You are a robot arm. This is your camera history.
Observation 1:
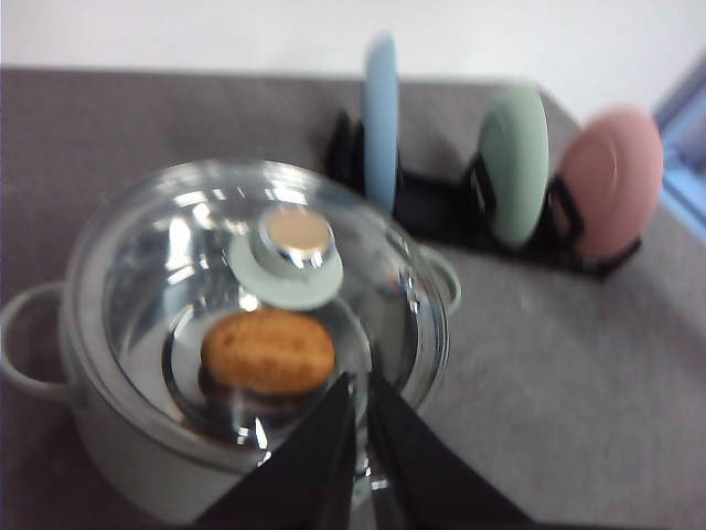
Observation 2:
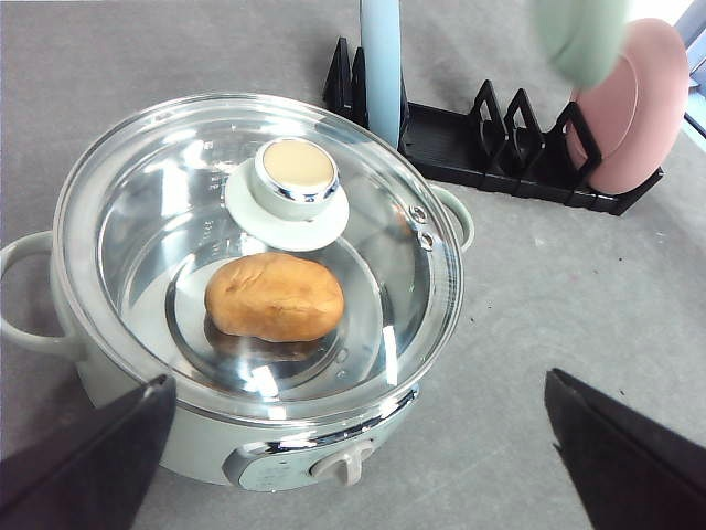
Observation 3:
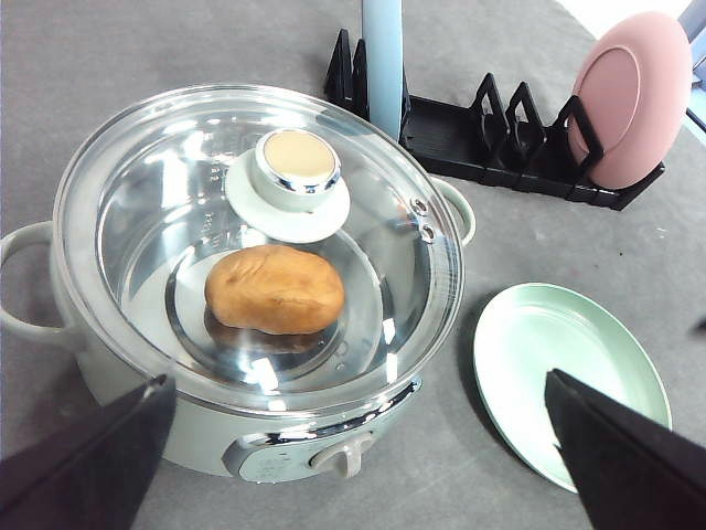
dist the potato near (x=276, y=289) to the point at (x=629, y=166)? 449 mm
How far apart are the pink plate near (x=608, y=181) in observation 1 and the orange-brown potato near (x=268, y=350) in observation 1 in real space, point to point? 455 mm
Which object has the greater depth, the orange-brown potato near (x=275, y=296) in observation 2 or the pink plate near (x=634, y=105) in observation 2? the pink plate
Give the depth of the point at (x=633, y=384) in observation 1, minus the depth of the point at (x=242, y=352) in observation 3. 220 mm
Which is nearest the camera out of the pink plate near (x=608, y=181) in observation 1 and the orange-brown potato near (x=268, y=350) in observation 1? the orange-brown potato
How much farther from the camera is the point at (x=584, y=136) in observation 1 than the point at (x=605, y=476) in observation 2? 561 mm
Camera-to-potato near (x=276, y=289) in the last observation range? 330 mm
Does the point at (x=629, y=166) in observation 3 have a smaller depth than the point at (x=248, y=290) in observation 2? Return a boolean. false
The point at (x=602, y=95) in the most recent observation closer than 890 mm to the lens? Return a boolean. true
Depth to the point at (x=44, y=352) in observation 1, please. 393 mm
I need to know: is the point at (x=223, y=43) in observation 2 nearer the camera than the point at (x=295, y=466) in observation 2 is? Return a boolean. false
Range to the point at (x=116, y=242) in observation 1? 319 mm
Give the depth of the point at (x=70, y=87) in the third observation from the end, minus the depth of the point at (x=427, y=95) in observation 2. -107 mm
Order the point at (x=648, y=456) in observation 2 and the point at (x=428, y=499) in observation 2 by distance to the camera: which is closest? the point at (x=648, y=456) in observation 2
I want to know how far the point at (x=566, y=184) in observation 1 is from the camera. 682 mm
